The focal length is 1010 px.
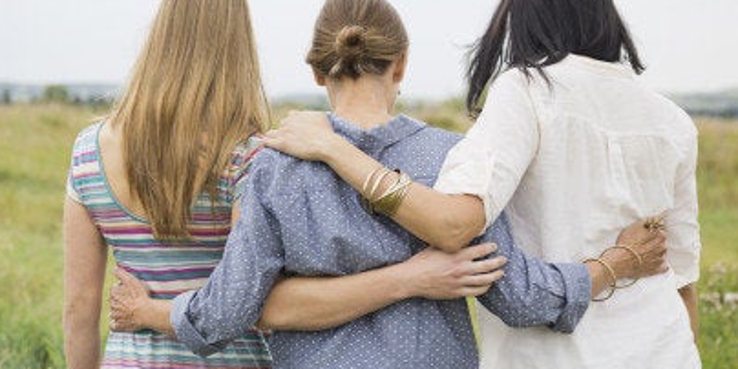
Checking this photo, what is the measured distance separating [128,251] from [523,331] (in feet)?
2.59

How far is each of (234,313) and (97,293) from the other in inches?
18.3

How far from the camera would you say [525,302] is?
5.80 ft

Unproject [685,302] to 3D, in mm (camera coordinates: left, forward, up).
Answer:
(-670, 2183, -250)

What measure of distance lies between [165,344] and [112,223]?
264 millimetres

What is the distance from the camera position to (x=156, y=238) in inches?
77.5

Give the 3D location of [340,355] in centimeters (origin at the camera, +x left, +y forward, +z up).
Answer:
(5, 173, -29)

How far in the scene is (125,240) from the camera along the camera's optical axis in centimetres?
199

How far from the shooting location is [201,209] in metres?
1.96

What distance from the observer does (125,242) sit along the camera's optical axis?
1992 millimetres

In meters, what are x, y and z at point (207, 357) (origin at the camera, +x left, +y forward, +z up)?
(0.32, 2.00, -0.35)

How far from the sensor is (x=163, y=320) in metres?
1.90

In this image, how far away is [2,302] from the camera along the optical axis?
5739 mm

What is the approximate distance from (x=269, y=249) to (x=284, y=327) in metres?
0.15

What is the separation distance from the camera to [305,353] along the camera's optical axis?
177 centimetres

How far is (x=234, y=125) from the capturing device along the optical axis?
1949 mm

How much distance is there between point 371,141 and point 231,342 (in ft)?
1.78

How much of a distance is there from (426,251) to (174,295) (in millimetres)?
574
